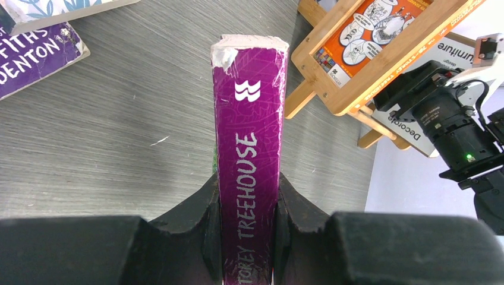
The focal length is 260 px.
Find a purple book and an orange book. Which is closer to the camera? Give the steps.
Purple book: at (249, 56), depth ≈ 7.6 cm
Orange book: at (382, 18), depth ≈ 34.9 cm
Compare the depths: 7.6 < 34.9
Closer: purple book
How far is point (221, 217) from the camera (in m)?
0.101
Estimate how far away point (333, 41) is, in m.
0.402
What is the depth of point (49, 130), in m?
0.224
